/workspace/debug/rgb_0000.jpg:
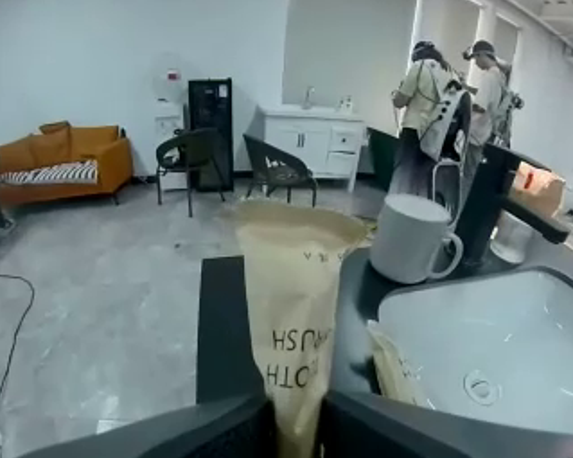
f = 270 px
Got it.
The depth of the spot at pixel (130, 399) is 81.4 cm.
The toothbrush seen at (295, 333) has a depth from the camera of 7.2 cm.
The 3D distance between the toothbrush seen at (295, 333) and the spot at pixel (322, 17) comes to 333.9 cm.
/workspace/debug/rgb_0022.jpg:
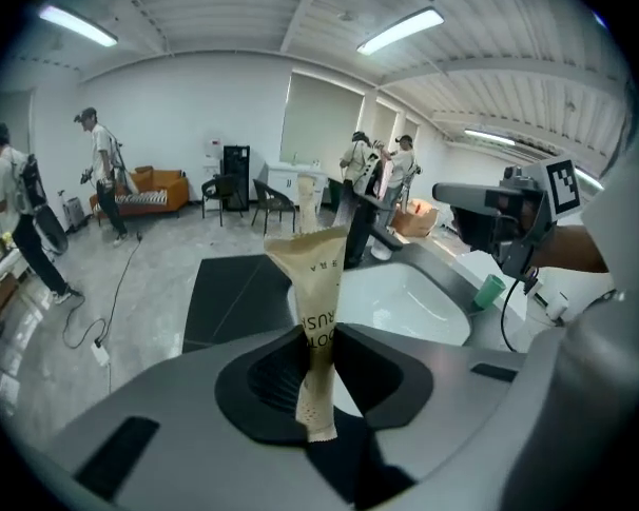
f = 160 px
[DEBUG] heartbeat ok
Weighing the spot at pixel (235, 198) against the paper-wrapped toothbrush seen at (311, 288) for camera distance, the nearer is the paper-wrapped toothbrush seen at (311, 288).
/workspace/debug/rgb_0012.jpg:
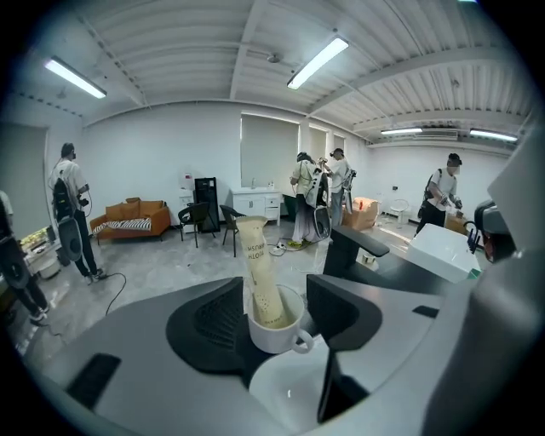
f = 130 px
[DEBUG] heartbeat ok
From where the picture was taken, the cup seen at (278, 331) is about 12.0 cm away.
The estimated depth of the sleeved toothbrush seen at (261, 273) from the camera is 17.1 cm.
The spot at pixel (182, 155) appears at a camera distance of 208.5 cm.
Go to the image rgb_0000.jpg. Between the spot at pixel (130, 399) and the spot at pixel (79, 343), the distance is 41.2 cm.
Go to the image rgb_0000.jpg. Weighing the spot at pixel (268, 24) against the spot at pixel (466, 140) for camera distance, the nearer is the spot at pixel (466, 140).
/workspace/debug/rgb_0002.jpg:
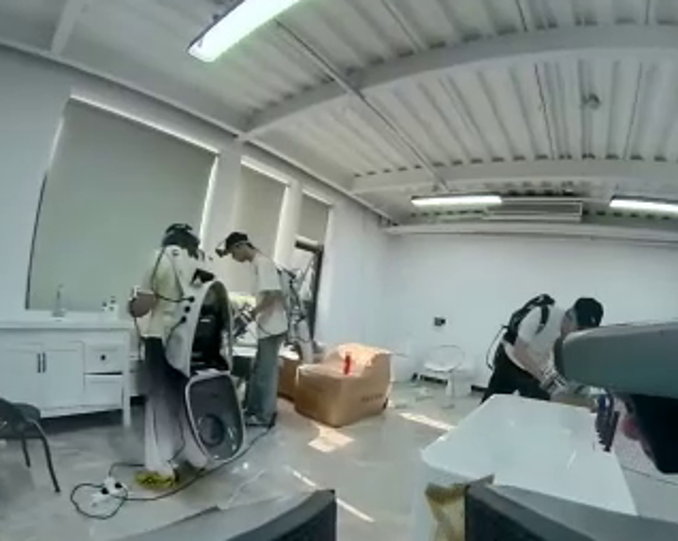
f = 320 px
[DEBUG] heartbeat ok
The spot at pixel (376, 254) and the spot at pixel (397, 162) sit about 180.8 cm from each other.
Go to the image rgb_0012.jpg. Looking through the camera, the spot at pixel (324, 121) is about 307.0 cm away.
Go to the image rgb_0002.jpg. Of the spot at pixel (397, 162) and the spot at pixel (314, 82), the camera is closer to the spot at pixel (314, 82).
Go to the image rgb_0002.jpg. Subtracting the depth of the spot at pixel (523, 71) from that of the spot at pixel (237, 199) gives 165.8 cm.
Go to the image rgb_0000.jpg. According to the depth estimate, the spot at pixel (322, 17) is 249.8 cm from the camera.
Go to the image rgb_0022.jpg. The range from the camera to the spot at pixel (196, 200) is 226.4 cm.
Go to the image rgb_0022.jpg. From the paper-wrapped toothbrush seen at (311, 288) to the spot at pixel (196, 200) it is 320.0 cm.
